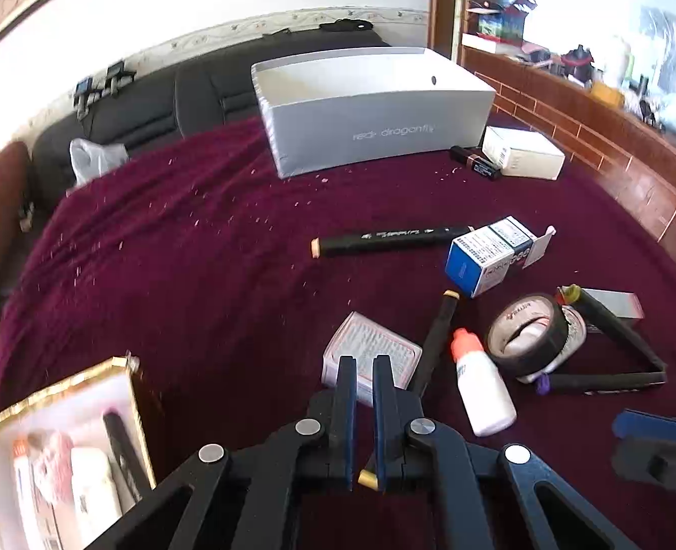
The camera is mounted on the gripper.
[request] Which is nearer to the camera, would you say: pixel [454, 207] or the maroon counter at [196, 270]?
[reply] Looking at pixel [454, 207] and the maroon counter at [196, 270], the camera sits closer to the maroon counter at [196, 270].
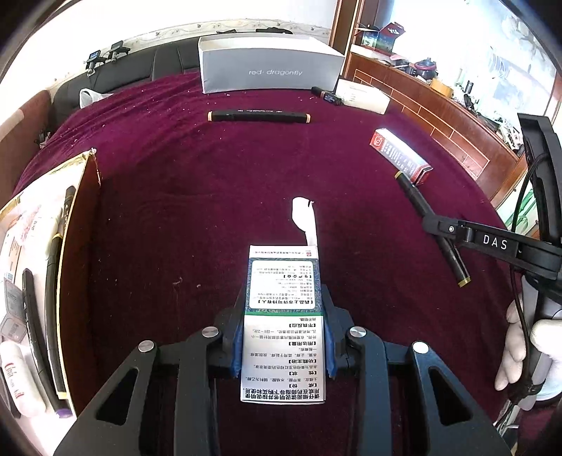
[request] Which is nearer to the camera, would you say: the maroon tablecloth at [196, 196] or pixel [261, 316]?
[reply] Looking at the maroon tablecloth at [196, 196] and pixel [261, 316], the camera sits closer to pixel [261, 316].
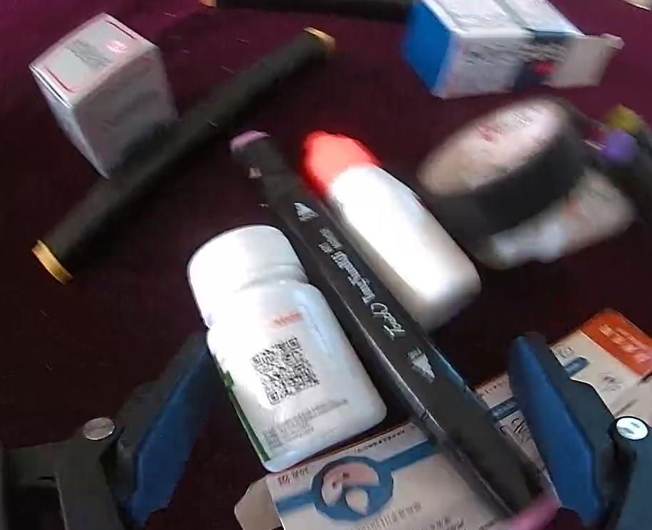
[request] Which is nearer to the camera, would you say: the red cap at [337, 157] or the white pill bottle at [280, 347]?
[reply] Looking at the red cap at [337, 157] and the white pill bottle at [280, 347], the camera sits closer to the white pill bottle.
